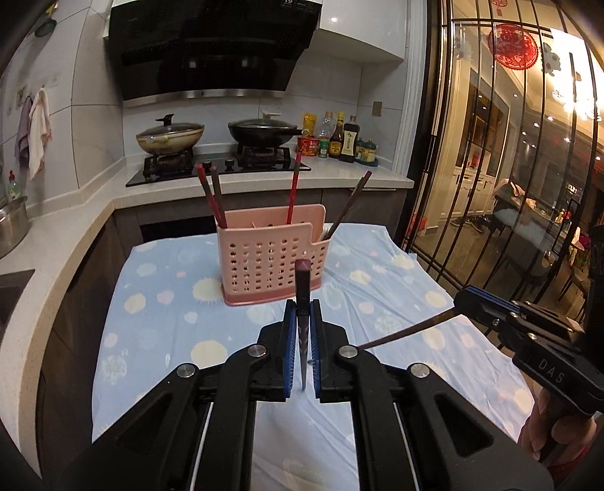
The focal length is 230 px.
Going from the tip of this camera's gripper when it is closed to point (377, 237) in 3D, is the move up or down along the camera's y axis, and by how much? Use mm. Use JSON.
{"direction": "up", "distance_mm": 59}

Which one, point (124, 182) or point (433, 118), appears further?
point (433, 118)

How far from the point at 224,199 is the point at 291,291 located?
50.0cm

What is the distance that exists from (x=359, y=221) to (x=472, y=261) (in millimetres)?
1993

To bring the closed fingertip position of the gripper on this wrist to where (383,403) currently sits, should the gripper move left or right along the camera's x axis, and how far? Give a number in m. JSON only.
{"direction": "right", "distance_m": 0.024}

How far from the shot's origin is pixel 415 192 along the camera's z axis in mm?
1122

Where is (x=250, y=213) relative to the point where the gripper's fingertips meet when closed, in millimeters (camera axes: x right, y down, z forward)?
(-83, -86, 233)

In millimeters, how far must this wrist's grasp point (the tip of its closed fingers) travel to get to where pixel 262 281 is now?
249

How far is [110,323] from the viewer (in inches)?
10.93

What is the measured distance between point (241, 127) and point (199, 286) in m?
0.748

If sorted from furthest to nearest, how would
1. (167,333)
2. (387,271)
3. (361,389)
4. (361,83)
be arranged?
1. (361,83)
2. (387,271)
3. (167,333)
4. (361,389)

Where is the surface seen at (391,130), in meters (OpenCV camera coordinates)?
(0.495, -0.643, 1.116)

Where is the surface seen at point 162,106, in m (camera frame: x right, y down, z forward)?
(-0.739, -0.737, 0.905)

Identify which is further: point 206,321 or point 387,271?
point 387,271

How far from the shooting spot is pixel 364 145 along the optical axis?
121.4 cm

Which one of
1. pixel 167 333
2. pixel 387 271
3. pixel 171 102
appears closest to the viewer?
pixel 167 333

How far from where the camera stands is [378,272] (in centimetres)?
50.2

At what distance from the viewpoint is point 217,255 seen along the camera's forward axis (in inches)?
18.77

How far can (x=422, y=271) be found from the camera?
1.724 ft

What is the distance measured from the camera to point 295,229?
0.338 meters

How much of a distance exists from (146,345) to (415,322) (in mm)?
457

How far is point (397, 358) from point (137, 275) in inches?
20.00

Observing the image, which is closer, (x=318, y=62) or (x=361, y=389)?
(x=361, y=389)

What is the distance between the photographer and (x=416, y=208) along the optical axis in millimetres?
1118

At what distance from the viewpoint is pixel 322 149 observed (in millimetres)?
1239

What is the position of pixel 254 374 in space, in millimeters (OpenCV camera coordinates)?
(-17, 46, 73)

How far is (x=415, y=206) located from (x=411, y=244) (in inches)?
8.35
